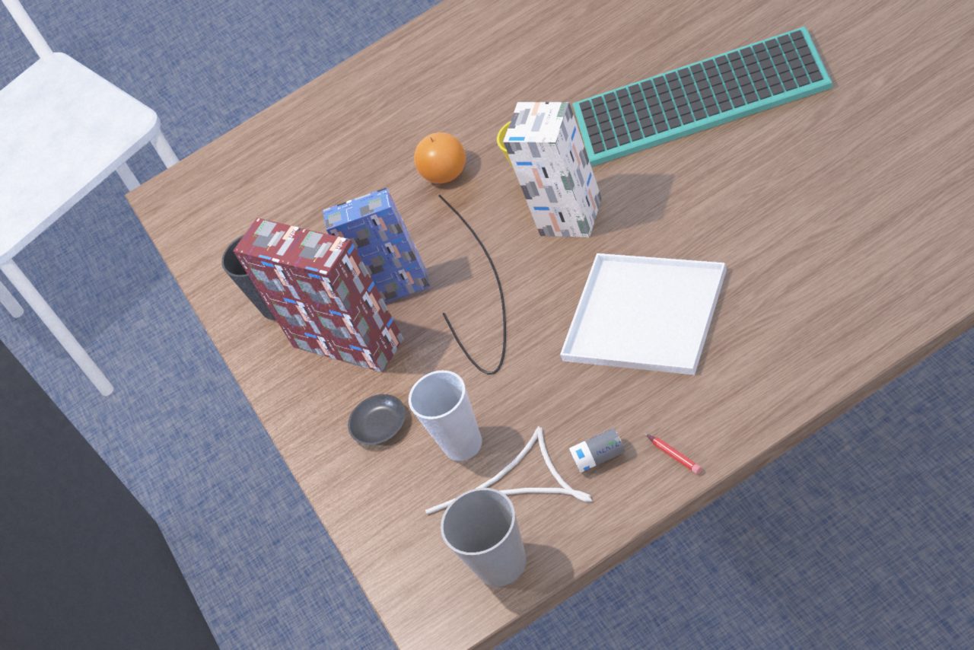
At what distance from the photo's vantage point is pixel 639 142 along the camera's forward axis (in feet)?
7.391

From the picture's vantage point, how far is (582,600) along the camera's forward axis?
2671 mm

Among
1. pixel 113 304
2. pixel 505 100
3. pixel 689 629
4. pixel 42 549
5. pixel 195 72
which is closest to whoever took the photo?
pixel 42 549

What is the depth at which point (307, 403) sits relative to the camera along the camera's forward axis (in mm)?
2146

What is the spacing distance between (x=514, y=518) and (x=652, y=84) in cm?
79.1

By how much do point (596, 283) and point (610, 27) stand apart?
1.698 feet

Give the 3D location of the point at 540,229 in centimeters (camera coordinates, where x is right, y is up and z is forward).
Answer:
(7.5, 13.4, 220.2)

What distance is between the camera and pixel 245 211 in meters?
2.423

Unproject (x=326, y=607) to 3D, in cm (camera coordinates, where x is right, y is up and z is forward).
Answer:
(-28.7, -50.4, 280.9)

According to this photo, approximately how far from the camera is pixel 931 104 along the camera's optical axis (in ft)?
7.082

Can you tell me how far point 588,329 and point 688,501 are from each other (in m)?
0.307

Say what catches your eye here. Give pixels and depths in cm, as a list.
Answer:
- box (553,168): 208.8 cm

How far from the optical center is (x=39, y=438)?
7.792ft

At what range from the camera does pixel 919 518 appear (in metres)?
2.586

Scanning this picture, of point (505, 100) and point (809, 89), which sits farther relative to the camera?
point (505, 100)

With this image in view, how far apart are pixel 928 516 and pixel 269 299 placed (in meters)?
1.170

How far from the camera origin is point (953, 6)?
226.1cm

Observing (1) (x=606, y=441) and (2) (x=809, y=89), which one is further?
(2) (x=809, y=89)
